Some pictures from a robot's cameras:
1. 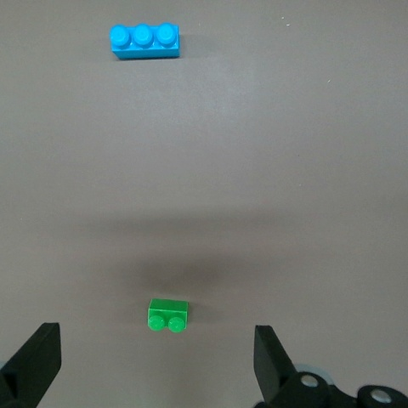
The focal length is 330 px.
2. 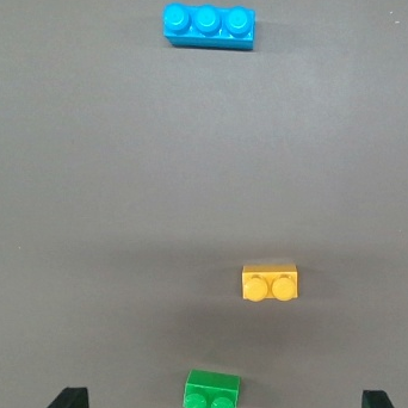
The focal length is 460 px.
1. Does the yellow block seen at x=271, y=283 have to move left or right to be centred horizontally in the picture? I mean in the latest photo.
left
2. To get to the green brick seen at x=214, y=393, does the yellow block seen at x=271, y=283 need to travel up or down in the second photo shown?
down
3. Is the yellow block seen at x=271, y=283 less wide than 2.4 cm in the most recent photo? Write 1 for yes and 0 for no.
0
